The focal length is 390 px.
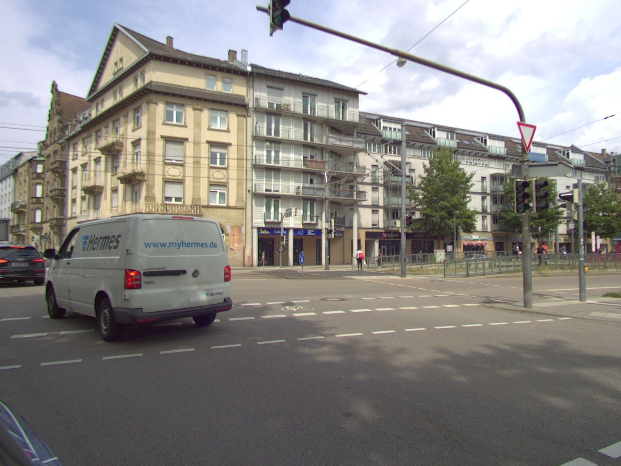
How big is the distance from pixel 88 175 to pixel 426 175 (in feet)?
136

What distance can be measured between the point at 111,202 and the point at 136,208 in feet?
18.9

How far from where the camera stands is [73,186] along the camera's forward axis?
4967 cm

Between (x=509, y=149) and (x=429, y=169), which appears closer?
(x=429, y=169)

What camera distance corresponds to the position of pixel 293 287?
1664 cm

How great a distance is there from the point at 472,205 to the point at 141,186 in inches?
1669

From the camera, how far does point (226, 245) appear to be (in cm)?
655

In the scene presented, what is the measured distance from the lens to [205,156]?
3688 cm

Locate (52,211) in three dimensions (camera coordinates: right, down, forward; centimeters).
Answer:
(-3551, -294, 5522)

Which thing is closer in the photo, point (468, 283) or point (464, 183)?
point (468, 283)

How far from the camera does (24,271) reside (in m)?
15.1

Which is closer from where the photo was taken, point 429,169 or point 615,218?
point 429,169

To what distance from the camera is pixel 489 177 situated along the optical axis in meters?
55.7

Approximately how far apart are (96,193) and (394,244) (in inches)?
1358

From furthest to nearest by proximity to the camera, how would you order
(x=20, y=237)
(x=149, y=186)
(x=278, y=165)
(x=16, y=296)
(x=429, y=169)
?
(x=20, y=237) > (x=429, y=169) > (x=278, y=165) > (x=149, y=186) > (x=16, y=296)

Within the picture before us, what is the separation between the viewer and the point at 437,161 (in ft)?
154

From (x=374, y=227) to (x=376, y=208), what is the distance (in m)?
2.24

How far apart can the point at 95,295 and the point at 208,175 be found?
105 ft

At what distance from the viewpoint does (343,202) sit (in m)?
41.5

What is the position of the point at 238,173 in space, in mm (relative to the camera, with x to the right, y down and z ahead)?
(-6919, -5598, 37845)

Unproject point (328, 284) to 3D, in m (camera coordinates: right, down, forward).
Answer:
(0.86, 2.35, 18.17)

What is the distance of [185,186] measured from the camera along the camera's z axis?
3610 cm

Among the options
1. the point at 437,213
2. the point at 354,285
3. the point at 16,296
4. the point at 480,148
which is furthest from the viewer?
the point at 480,148
